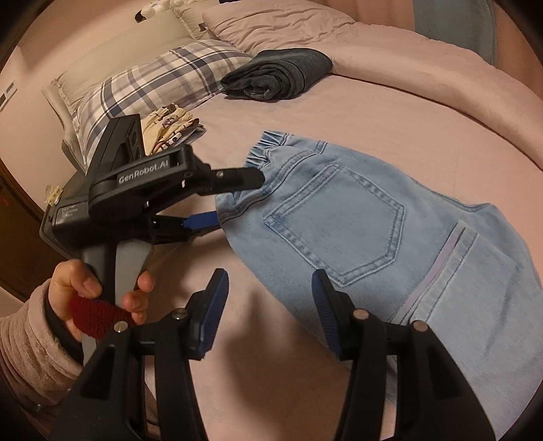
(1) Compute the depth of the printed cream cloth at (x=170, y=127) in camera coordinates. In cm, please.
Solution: The printed cream cloth at (x=170, y=127) sits about 31.8 cm away.
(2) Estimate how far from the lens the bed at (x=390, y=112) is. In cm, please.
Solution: Looks like 28.3 cm.
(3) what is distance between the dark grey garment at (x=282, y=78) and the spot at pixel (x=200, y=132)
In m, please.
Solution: Roughly 0.189 m.
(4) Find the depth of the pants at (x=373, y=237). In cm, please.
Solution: Roughly 15.7 cm.
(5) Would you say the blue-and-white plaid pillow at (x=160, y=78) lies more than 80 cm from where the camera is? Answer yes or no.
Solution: No.
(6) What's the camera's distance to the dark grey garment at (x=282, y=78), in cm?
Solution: It's 33.2 cm away.
